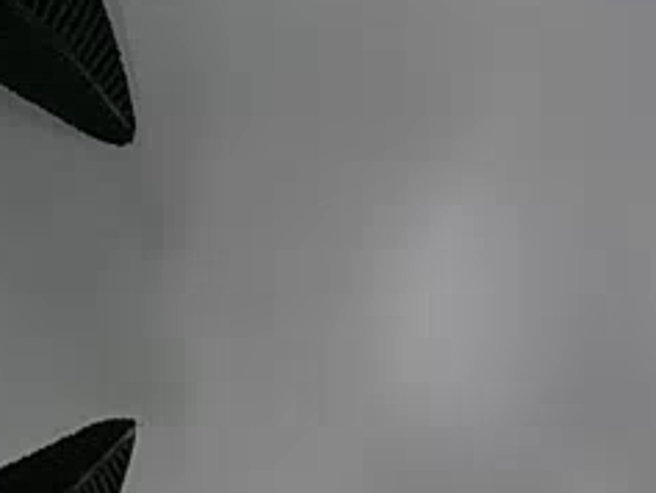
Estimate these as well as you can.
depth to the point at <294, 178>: 20.9 centimetres
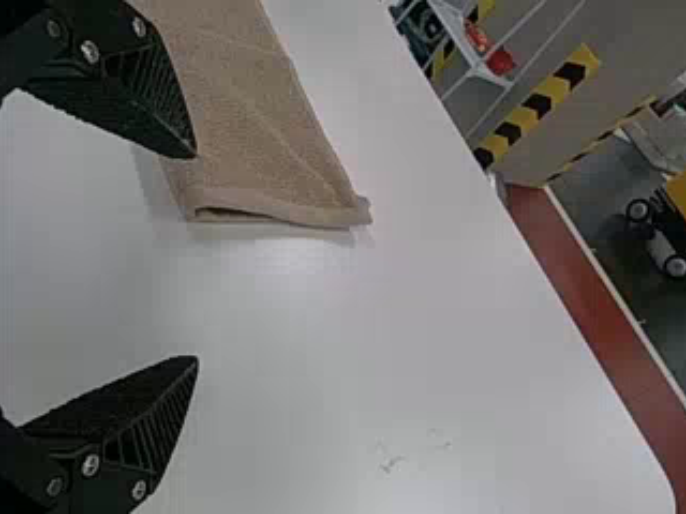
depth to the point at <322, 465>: 26.3 centimetres
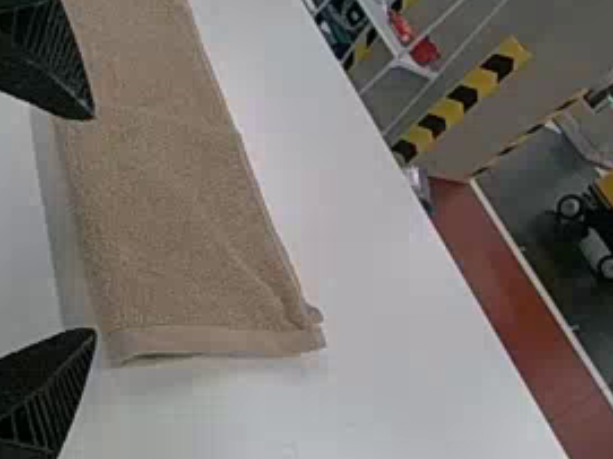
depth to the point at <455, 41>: 228.7 centimetres
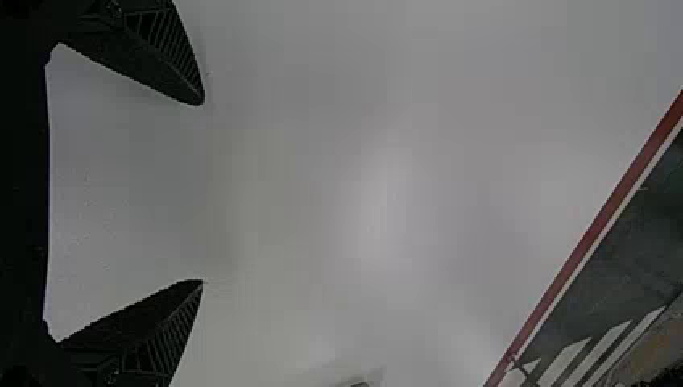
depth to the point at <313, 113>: 21.8 centimetres
